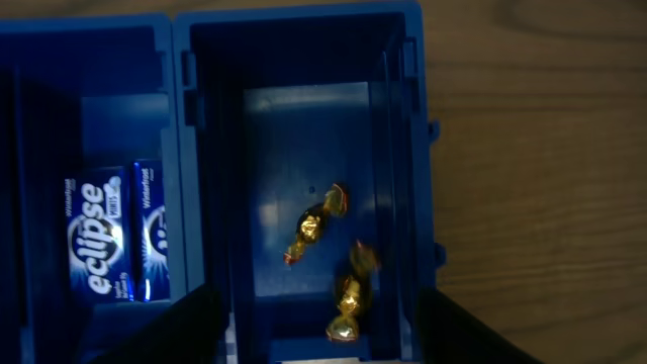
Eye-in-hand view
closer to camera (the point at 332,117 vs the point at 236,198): The point at 236,198.
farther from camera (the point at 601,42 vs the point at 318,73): The point at 601,42.
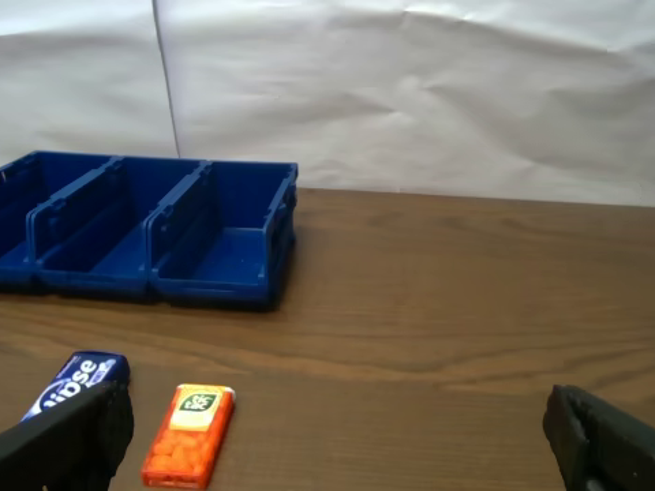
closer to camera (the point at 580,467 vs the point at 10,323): The point at 580,467.
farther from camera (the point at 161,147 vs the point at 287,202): The point at 161,147.
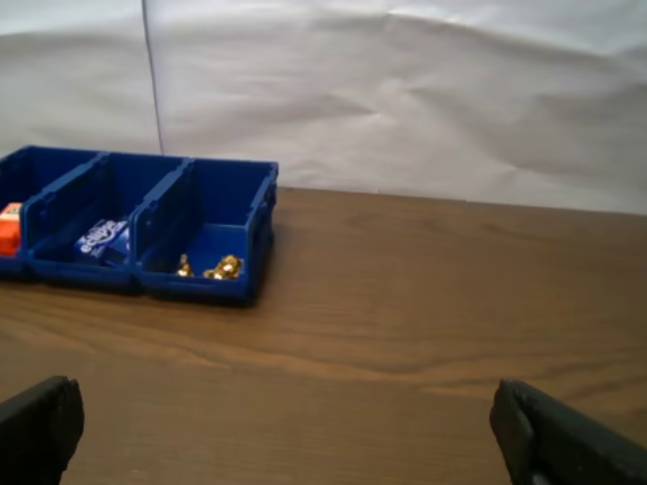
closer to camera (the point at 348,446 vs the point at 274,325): The point at 348,446.
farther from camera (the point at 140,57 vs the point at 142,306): The point at 140,57.
